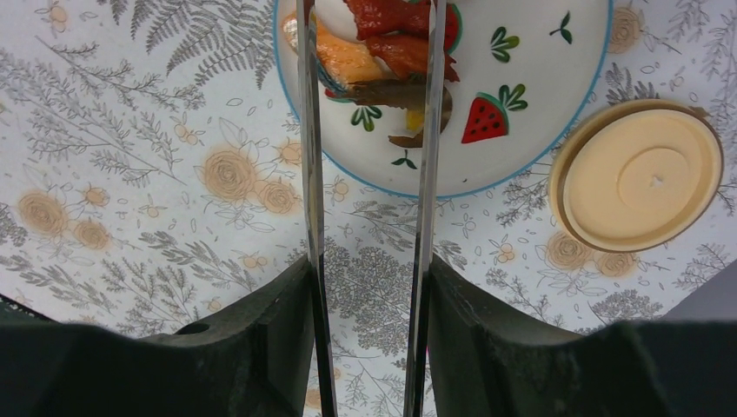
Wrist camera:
To line up with the beige round lid at pixel column 635, row 175, the gripper must shift right.
To line the gripper up with the plate at pixel column 528, row 52, it needs to move 10.3 cm right.
Only counting the approach direction, the plate at pixel column 528, row 52 is forward of the fingertip plane by 15.4 cm.
For the fingertips to be even with the beige round lid at pixel column 635, row 175, the arm must advance 10.9 cm.
